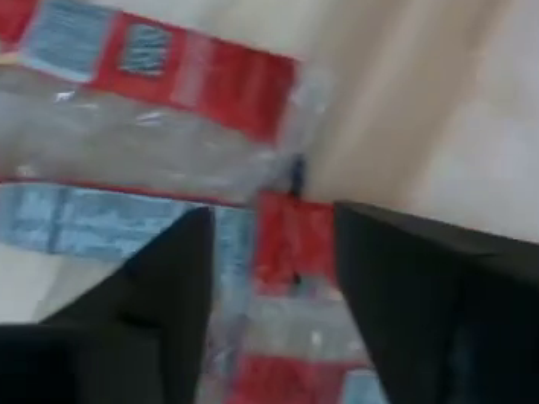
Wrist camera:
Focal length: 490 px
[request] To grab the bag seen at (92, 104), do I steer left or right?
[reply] Going by the photo, left.
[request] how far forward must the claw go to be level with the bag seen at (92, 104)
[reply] Around 11.7 cm forward.
